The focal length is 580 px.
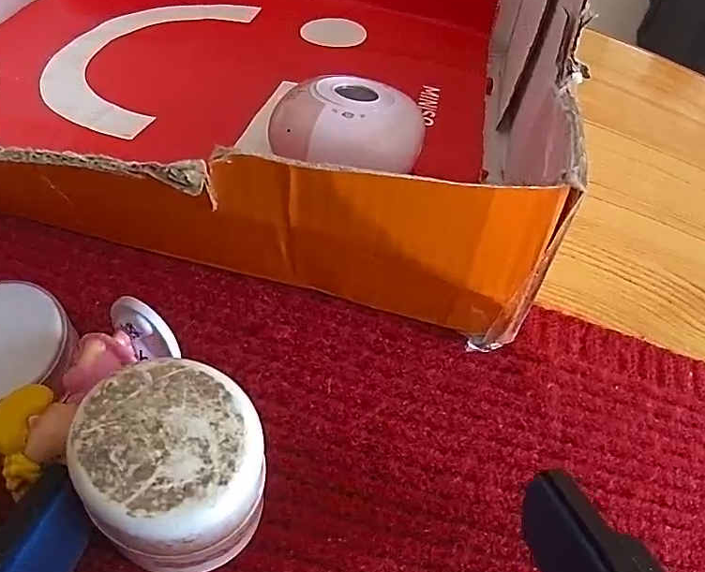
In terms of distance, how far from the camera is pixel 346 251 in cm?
12.7

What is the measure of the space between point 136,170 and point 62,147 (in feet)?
0.328

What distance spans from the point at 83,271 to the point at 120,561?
8.2 centimetres

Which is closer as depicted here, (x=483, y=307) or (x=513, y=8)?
(x=483, y=307)

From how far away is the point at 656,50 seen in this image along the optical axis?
1.027 metres

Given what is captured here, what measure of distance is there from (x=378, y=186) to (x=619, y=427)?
0.305ft

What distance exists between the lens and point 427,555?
11.2cm

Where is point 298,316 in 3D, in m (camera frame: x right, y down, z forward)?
(-0.014, 0.008, 0.149)

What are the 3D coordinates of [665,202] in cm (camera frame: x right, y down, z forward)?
(13.8, -3.8, 22.7)

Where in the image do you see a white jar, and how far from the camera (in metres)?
(169, 467), 0.086 metres

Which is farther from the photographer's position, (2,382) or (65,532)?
(2,382)

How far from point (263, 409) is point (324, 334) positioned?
0.088 ft

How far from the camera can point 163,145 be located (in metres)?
0.186

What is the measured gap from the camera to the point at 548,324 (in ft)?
0.530

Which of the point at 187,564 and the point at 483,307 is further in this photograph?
the point at 483,307

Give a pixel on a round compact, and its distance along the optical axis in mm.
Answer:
(0, 350), 115 mm

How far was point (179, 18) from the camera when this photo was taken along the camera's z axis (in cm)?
26.1

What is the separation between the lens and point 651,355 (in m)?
0.160

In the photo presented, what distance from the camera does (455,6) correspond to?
27.2 cm

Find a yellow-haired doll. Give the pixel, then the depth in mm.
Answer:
[23,430], 99 mm
